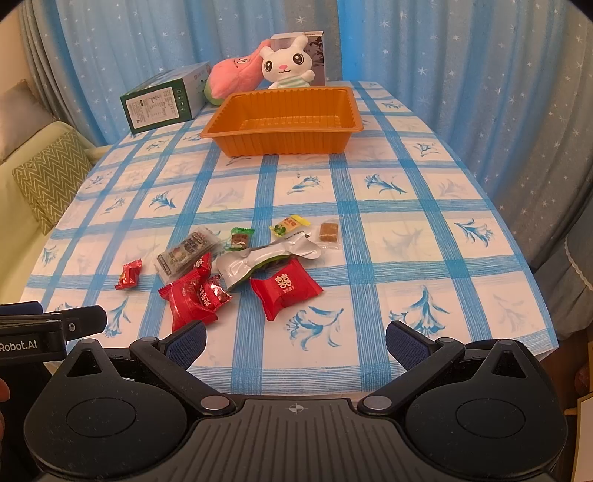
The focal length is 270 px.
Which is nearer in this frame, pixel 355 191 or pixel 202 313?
pixel 202 313

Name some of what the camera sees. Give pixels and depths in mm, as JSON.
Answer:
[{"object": "silver pouch", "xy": [259, 260], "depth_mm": 295}]

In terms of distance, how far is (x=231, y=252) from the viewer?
0.318m

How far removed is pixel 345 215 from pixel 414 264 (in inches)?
4.42

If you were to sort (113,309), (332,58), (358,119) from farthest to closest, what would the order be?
(332,58) → (358,119) → (113,309)

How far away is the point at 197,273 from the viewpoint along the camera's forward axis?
0.296m

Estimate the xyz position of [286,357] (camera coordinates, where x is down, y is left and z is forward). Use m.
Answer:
(0.093, 0.009, 0.245)

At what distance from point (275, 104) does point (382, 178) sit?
0.311 m

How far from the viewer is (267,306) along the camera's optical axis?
0.260 metres

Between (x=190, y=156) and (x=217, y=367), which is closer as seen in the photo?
(x=217, y=367)

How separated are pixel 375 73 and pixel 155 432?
39.48 inches

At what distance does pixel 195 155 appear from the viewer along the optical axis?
50.2cm

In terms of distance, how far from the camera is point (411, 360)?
3.95 inches

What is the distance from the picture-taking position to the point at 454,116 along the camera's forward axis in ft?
2.416

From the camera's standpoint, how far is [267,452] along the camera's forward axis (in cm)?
4.2

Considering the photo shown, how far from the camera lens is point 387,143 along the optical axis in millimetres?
476

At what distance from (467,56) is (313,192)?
74.3cm

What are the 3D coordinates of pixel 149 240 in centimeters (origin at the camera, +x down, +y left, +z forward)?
(-2.4, 21.3, 36.2)
